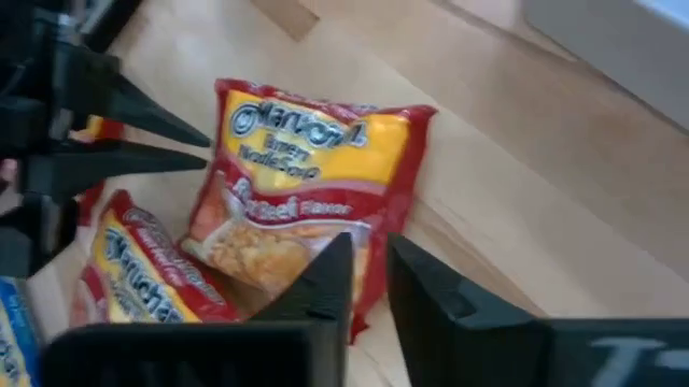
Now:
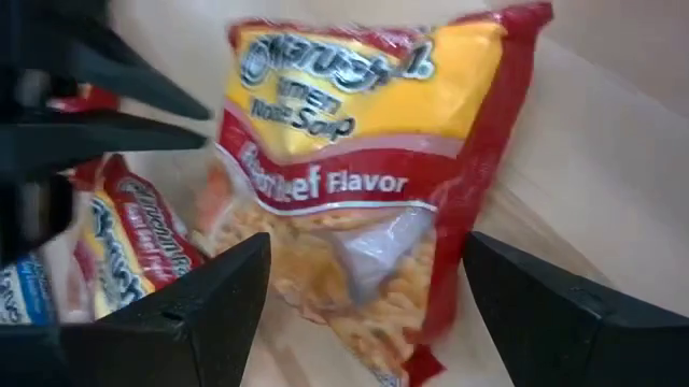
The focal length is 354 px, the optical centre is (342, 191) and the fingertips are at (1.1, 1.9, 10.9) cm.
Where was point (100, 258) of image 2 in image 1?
[114, 277]
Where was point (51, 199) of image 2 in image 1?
[63, 220]
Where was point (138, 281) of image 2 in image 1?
[160, 287]
